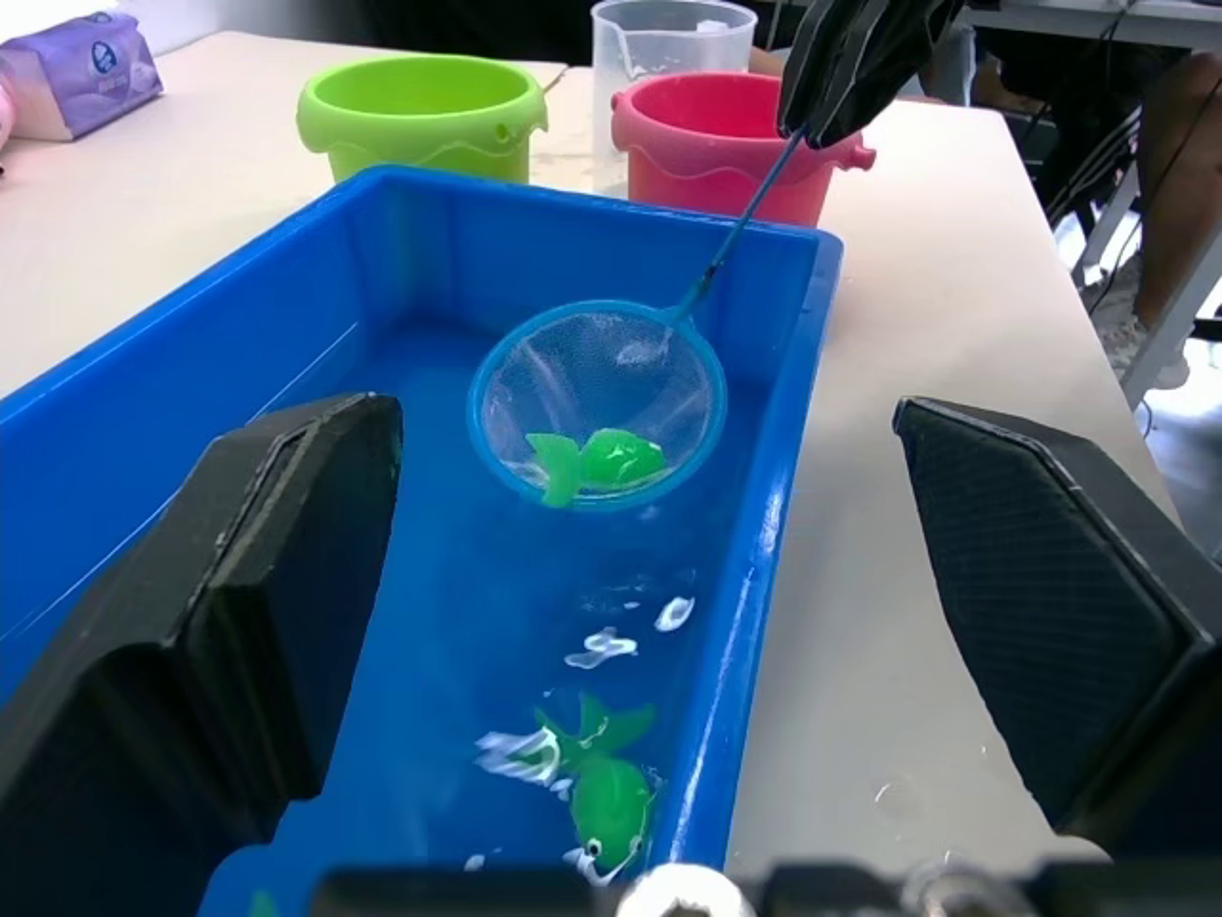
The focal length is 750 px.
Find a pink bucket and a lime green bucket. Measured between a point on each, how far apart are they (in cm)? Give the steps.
Pink bucket: pixel (701, 144), depth ≈ 31.0 cm
Lime green bucket: pixel (464, 115), depth ≈ 32.3 cm
Difference across the image ≈ 10.3 cm
Depth difference = 32.3 - 31.0 = 1.3 cm
Straight-line distance = √(difference across the image² + depth difference²) = √(10.3² + 1.3²) = 10.4 cm
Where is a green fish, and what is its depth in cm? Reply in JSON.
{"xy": [613, 793], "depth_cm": 17.5}
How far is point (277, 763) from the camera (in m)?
0.066
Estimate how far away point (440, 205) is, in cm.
30.6
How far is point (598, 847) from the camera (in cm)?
16.8
